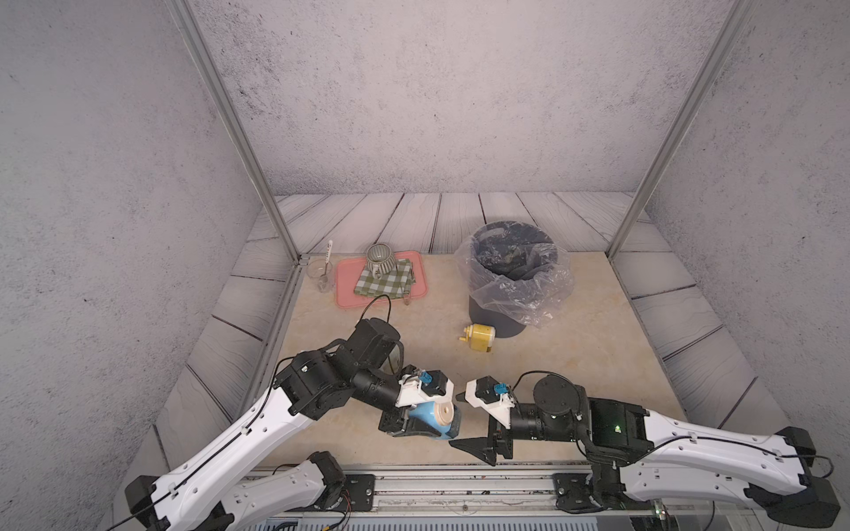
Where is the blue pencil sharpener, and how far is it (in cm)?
(440, 415), 55.6 cm
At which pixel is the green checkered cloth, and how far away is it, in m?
(399, 282), 1.127 m
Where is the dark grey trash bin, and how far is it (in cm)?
(511, 263), 97.4 cm
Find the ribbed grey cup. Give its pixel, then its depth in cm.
(381, 262), 111.2 cm
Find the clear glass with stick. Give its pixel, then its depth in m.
(321, 269), 1.126 m
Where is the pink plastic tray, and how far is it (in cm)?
(349, 270), 118.8 cm
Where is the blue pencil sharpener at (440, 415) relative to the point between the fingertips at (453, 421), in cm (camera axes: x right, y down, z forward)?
-2.3, -2.7, -3.9
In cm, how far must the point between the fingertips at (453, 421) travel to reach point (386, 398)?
14.3
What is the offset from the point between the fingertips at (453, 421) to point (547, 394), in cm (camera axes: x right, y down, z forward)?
12.9, -8.9, -11.7
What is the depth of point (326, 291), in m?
1.13
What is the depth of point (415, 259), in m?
1.22
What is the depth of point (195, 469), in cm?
39.8
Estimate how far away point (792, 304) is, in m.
0.64
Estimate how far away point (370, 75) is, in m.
0.82
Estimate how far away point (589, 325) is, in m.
1.04
